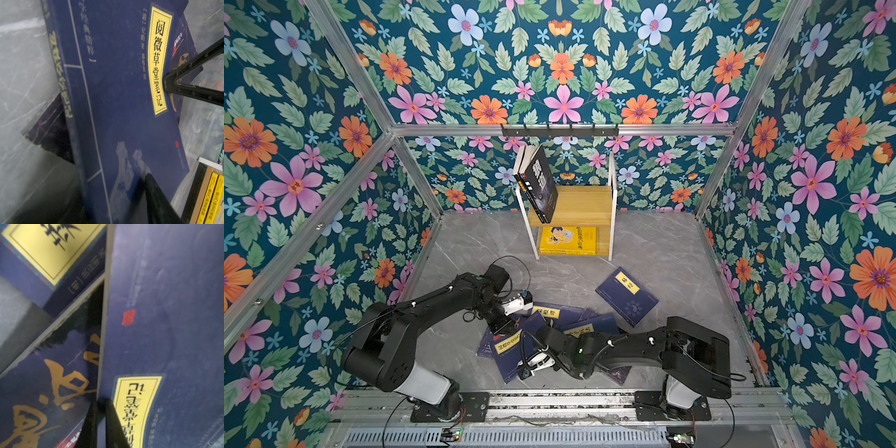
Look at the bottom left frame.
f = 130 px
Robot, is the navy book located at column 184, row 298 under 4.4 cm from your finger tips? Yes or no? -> no
